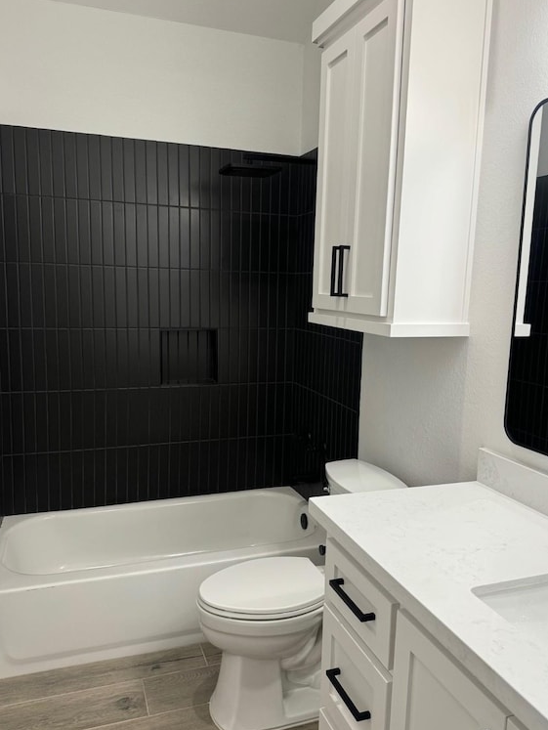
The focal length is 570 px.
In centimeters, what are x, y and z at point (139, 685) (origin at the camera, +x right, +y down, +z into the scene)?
(-51, 122, 218)

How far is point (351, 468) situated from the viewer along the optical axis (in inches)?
82.2

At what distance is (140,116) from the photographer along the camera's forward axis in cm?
275

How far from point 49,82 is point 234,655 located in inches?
100.0

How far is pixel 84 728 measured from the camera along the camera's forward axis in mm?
1967

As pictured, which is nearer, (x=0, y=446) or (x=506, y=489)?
(x=506, y=489)

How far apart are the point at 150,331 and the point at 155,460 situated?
680 millimetres

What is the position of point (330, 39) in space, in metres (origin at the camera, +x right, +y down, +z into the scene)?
(0.19, -1.08, 1.88)

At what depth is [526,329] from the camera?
144 centimetres

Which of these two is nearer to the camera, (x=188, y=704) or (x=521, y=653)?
(x=521, y=653)

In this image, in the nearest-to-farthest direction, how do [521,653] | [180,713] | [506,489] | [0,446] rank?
[521,653] → [506,489] → [180,713] → [0,446]

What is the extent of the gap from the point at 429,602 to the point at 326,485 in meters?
1.68

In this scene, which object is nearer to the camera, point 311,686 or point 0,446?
point 311,686

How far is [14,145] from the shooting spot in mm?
2576

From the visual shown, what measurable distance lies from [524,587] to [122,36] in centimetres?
281

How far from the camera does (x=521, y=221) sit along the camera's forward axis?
1.45 m

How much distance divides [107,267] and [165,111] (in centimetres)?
82

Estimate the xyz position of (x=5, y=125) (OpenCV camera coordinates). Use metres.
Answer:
(-1.21, -1.08, 2.56)

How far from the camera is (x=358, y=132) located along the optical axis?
169 cm

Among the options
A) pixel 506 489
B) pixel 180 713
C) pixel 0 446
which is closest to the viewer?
pixel 506 489

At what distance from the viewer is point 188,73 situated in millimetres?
2803

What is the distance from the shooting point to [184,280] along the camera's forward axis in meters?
2.91

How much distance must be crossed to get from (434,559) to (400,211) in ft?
2.93
